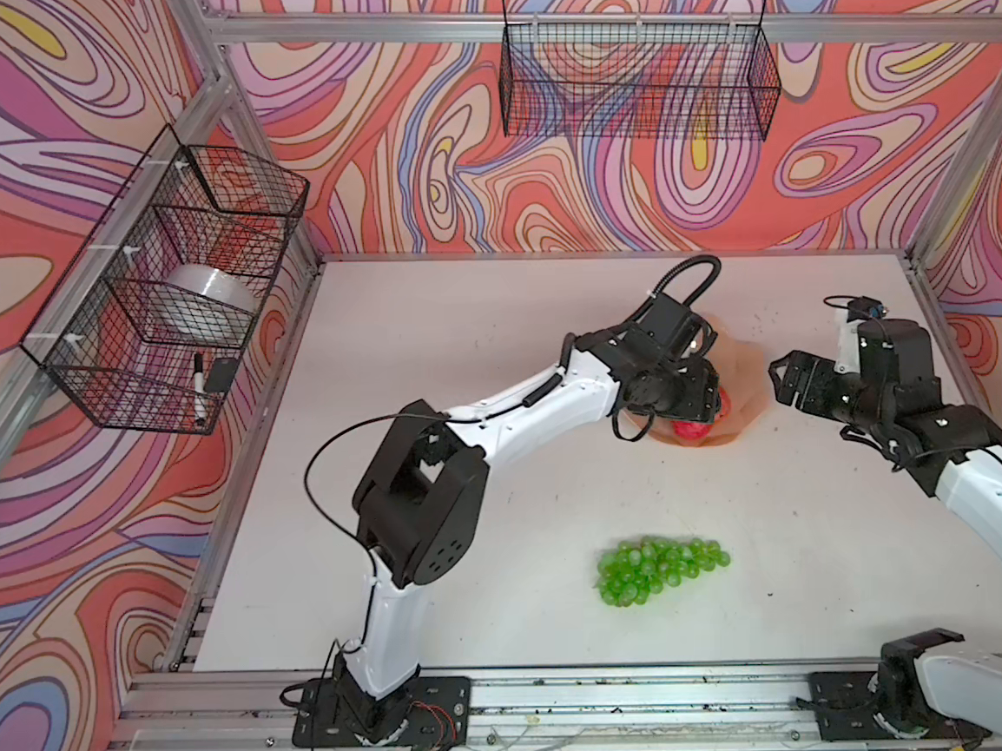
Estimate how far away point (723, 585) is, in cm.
84.8
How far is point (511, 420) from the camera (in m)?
0.54
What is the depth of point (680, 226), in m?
1.24
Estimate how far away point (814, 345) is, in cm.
111.5
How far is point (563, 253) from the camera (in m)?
1.28
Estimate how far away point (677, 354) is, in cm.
72.7
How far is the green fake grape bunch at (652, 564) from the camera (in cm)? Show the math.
Endpoints: (598, 589), (706, 538)
Actual size ≈ 15.6 cm
Apparent size = √((706 - 598)² + (589 - 538)²) = 119 px
Focal length ≈ 640 px
Distance = focal length × actual size / apparent size = 640 × 15.6 / 119 = 83.9 cm
